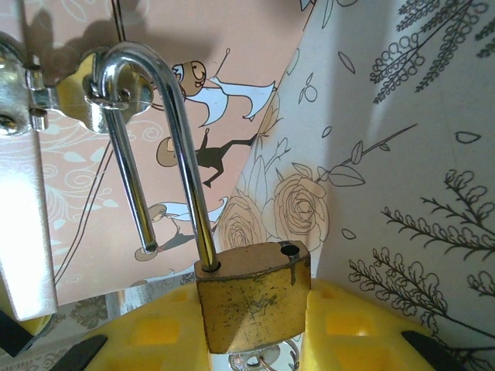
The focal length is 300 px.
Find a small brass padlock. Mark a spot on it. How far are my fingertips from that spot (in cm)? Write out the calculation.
Where the fingertips would meet: at (253, 300), depth ≈ 9.3 cm
Small brass padlock: at (253, 297), depth ≈ 8.0 cm
Forward = object depth − fingertip depth = 8.0 − 9.3 = -1.3 cm
Right of the fingertips ≈ 0.0 cm
Down from the fingertips ≈ -0.6 cm
Total distance = √(forward² + right² + down²) = √((-1.3)² + 0.0² + (-0.6)²) = 1.4 cm
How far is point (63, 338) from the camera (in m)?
0.553
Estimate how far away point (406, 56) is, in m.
0.067
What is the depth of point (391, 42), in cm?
7.0
